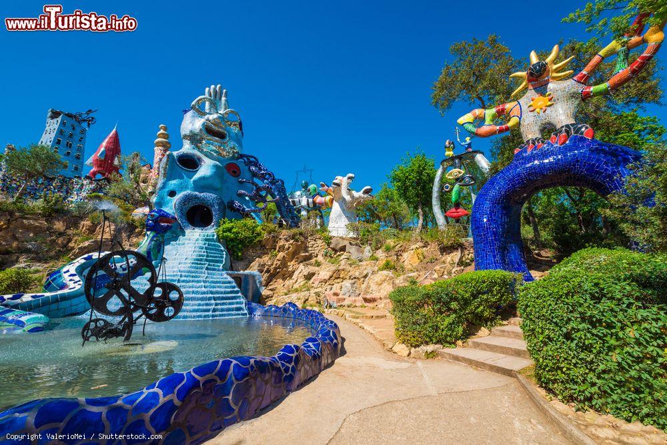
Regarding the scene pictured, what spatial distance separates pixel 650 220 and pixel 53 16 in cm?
1349

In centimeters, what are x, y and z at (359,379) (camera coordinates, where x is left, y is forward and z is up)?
(-39, 420, -232)

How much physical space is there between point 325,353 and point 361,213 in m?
19.1

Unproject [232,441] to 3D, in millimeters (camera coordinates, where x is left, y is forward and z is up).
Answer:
(927, 2611, -2004)

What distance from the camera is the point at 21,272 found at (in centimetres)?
1187

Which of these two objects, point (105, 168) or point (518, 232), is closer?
point (518, 232)

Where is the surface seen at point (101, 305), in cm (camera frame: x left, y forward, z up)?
(514, 632, -183)

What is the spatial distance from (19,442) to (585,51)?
1861cm

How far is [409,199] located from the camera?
25.4 metres

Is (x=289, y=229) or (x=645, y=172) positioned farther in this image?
(x=289, y=229)

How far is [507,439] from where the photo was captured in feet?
8.67

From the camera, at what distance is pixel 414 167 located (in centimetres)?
2511

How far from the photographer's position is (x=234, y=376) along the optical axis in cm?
297

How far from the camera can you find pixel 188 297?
10.6 metres

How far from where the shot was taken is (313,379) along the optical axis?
4.24 meters

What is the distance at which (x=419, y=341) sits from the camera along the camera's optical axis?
558 centimetres

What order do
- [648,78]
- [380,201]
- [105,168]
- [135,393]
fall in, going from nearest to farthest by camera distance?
[135,393] < [648,78] < [380,201] < [105,168]

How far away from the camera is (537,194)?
17.8 meters

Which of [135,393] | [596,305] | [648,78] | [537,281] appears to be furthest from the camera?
[648,78]

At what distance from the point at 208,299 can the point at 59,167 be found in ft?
100

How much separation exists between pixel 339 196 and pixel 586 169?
12.7 m

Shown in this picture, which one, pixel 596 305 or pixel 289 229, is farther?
pixel 289 229

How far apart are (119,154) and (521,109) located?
120ft
